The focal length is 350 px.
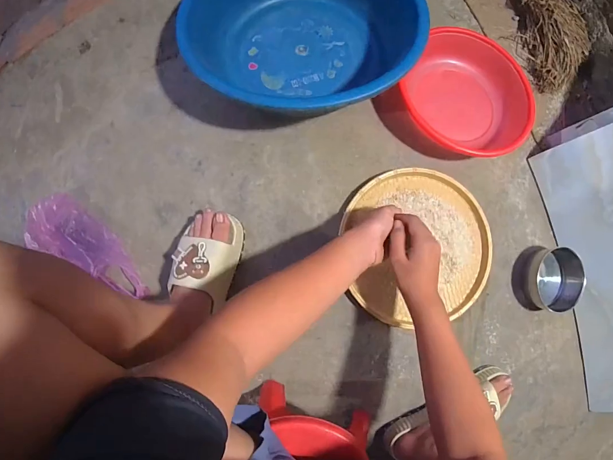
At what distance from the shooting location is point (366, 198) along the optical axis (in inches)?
22.64

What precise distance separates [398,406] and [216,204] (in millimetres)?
474

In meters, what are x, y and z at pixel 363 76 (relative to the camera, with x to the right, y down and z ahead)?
(0.101, -0.292, 0.611)

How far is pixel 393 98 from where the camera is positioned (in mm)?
605

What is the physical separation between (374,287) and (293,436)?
0.897 ft

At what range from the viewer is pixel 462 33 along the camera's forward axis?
528 mm

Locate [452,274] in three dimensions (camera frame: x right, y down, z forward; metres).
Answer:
(0.249, 0.074, 0.557)

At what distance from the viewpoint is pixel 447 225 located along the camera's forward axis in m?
0.554

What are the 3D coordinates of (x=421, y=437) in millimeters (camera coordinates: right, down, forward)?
(179, 328, 464)

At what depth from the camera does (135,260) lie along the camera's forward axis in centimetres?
58.1

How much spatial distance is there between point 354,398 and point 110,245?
1.683ft

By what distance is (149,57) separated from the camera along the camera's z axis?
0.604m

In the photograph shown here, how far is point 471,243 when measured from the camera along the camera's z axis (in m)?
0.565

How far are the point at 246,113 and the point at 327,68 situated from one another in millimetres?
173

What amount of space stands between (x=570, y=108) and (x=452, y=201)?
0.391 m

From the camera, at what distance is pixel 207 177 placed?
1.941 ft

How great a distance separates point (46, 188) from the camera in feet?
1.943

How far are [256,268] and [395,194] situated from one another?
264 millimetres
